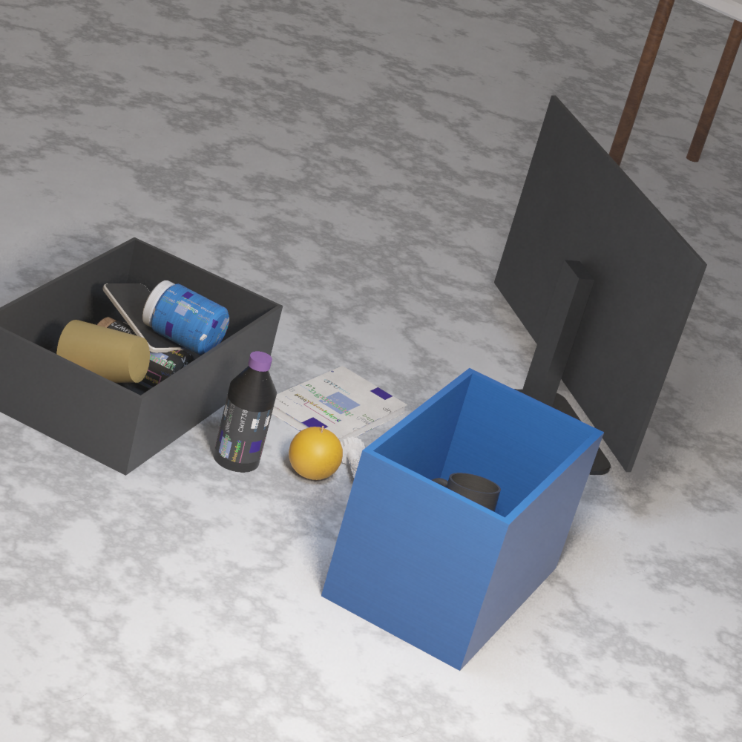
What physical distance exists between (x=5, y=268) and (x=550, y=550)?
0.984 meters

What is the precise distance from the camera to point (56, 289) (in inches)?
103.91

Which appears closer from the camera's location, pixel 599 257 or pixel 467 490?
pixel 467 490

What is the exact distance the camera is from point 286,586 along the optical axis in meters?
2.346

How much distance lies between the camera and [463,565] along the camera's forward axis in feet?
7.308

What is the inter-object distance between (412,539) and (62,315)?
71.8 cm

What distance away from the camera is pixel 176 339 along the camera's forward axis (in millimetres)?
2614

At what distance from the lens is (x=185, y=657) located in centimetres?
217.9

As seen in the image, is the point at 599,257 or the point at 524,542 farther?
the point at 599,257

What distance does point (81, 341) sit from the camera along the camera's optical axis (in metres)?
2.574

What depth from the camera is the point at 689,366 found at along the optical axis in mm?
3155

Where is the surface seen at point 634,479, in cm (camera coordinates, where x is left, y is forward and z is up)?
(-38.9, 278.4, -16.1)

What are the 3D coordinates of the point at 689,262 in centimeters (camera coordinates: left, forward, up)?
(-41.4, 244.4, 14.1)

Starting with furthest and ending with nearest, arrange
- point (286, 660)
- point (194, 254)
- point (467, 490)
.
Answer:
1. point (194, 254)
2. point (467, 490)
3. point (286, 660)

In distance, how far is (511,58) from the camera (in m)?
4.313

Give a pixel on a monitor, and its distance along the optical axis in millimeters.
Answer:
(596, 286), 2676 millimeters

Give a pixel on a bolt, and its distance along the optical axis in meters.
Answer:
[352,452], 2.607 meters

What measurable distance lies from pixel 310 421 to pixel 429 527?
1.591ft

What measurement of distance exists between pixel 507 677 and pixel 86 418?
0.648 m
